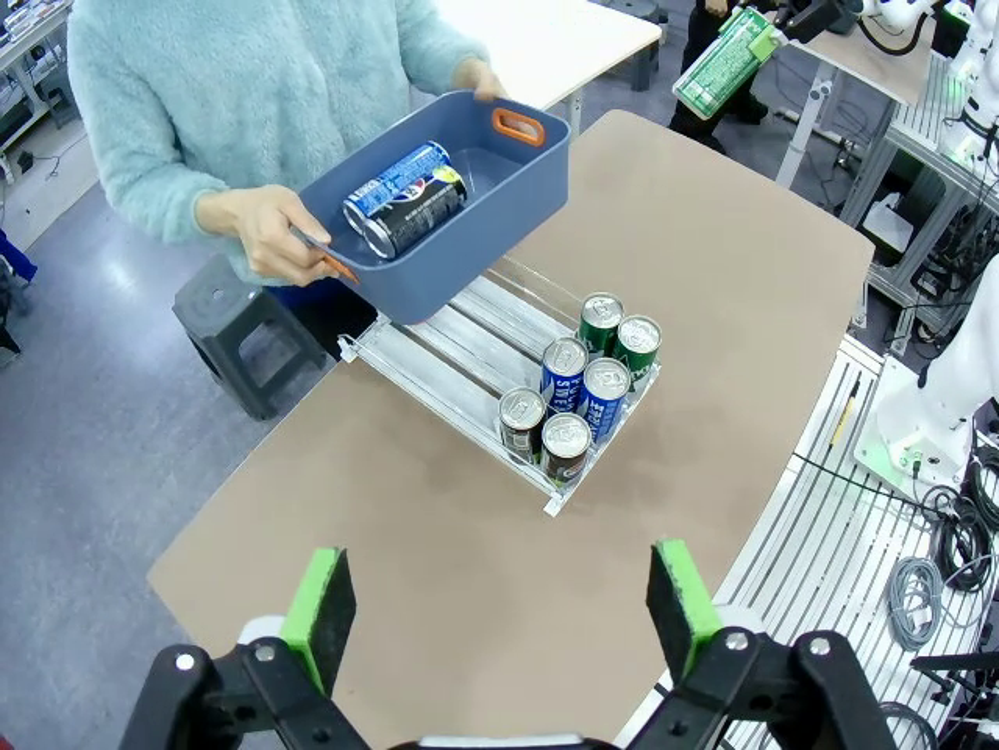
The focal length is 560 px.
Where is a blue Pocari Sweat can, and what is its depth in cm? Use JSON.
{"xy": [564, 363], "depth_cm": 61.5}
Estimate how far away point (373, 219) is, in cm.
58.8
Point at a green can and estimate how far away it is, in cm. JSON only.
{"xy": [601, 316], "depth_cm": 64.2}
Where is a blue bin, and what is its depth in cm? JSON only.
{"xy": [494, 144], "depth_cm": 72.7}
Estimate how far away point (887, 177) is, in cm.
177.1
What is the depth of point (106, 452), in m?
1.700
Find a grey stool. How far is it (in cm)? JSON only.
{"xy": [220, 308], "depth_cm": 145.3}
